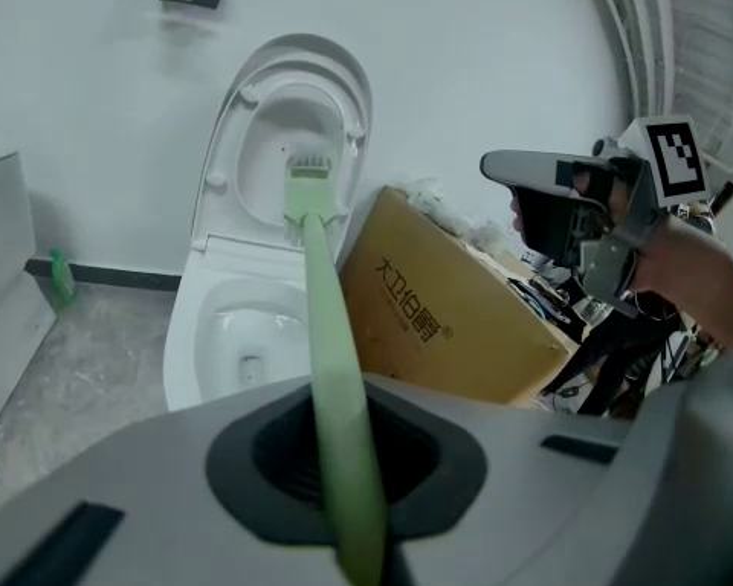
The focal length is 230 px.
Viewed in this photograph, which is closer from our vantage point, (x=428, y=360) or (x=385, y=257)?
(x=428, y=360)

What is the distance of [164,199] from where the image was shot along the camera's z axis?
51.6 cm

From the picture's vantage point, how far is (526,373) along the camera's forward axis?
434 millimetres

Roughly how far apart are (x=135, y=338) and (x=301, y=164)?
0.853 metres

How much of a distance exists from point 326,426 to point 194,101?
30.35 inches

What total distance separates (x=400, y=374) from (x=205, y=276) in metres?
0.609

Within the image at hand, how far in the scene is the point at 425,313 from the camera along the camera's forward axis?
65.7 centimetres

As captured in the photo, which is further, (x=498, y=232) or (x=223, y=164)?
(x=498, y=232)

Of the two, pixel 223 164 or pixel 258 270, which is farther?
pixel 258 270

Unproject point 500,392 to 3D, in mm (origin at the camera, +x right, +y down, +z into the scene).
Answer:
(299, 226, 476)

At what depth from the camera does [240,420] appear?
0.222 ft

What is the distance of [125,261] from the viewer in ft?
1.864

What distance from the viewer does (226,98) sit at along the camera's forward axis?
0.986 feet

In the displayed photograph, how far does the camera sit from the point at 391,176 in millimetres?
831

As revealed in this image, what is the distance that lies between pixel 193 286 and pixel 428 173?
937 mm

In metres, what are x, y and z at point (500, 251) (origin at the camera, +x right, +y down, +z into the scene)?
(0.457, -0.132, 0.733)

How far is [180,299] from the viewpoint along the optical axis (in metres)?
0.345
